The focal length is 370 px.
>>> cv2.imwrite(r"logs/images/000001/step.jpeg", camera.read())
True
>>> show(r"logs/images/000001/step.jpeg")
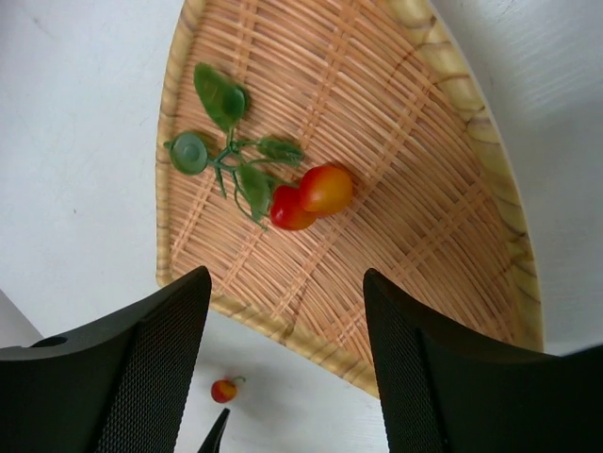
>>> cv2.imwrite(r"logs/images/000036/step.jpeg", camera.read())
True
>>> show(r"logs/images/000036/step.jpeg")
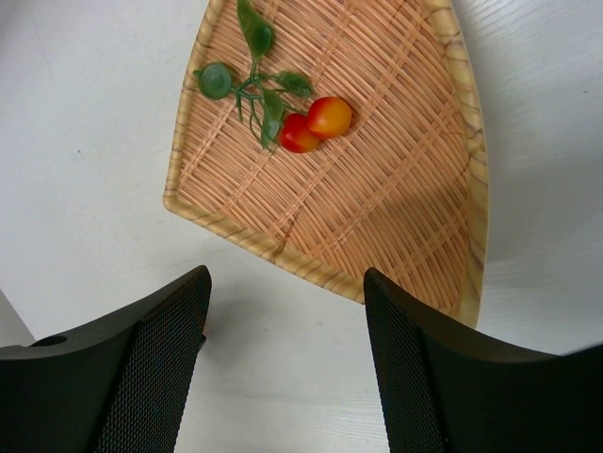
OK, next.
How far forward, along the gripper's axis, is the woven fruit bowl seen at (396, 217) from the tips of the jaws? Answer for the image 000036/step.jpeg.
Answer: Moving straight along its axis, the tool tip reaches the level of the woven fruit bowl seen at (396, 217) after 62mm.
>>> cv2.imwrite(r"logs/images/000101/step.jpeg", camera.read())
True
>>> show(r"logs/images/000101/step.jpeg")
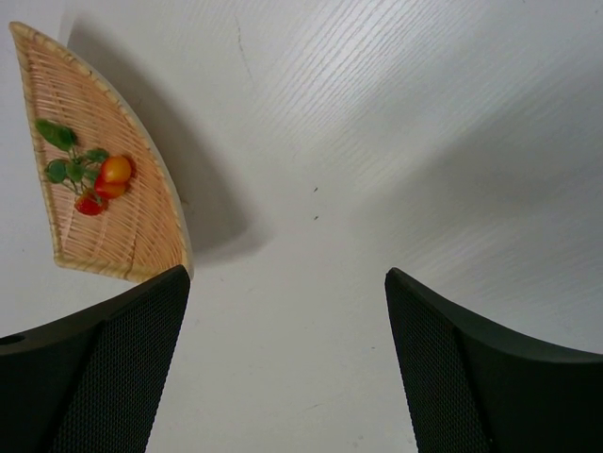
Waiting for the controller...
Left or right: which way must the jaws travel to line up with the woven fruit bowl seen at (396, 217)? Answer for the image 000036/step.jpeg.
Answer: To grasp the woven fruit bowl seen at (396, 217), the jaws have to slide right.
